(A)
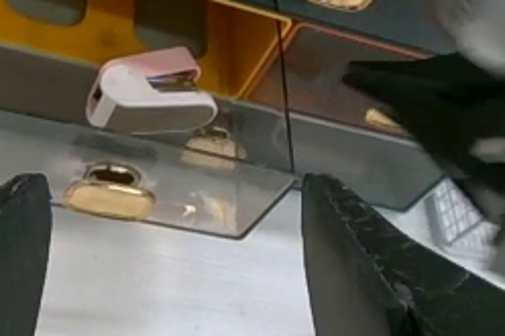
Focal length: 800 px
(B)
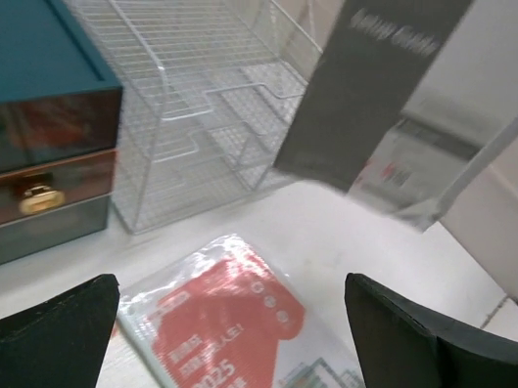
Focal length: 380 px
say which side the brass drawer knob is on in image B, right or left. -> left
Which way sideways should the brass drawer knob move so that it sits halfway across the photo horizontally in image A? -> right
